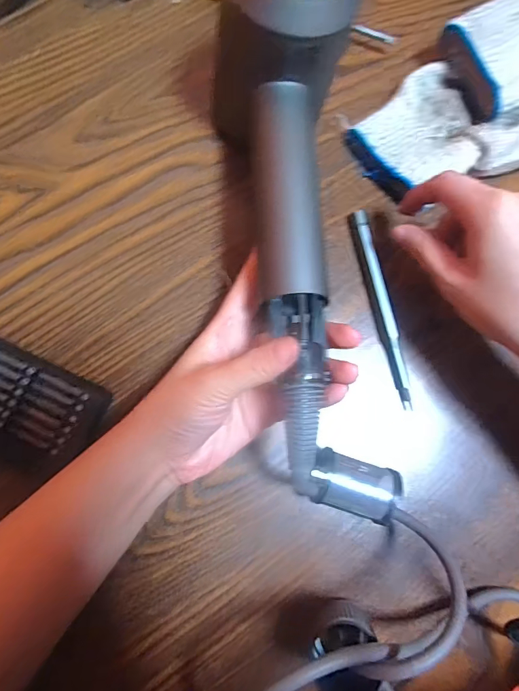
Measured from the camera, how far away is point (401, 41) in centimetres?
31.7

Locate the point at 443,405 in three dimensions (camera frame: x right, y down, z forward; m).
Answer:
(0.124, 0.041, 0.288)

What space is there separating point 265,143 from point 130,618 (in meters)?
0.284

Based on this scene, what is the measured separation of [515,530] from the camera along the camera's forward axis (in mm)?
275

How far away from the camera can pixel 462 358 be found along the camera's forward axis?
29.3 centimetres

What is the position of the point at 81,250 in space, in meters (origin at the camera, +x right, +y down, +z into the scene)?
(-0.116, -0.062, 0.279)

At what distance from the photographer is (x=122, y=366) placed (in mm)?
270

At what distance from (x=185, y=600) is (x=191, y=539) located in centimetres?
3.5

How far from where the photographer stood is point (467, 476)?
0.277 metres

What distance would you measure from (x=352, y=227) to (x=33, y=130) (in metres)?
0.225

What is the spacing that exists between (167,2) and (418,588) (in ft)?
1.427

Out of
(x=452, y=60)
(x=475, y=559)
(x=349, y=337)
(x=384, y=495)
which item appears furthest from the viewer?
(x=452, y=60)

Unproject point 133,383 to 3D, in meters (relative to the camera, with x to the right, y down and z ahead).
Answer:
(-0.080, 0.024, 0.269)

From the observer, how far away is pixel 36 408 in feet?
0.820

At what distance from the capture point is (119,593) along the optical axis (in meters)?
0.248

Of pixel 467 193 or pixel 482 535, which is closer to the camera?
pixel 467 193

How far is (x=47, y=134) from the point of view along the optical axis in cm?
28.8

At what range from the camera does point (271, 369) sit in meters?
0.204

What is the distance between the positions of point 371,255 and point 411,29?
0.598 ft

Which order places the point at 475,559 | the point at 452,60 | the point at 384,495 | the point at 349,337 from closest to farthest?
the point at 349,337 → the point at 384,495 → the point at 475,559 → the point at 452,60

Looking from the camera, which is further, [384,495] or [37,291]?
[37,291]

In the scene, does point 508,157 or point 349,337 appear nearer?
point 349,337

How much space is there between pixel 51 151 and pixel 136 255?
0.306 feet
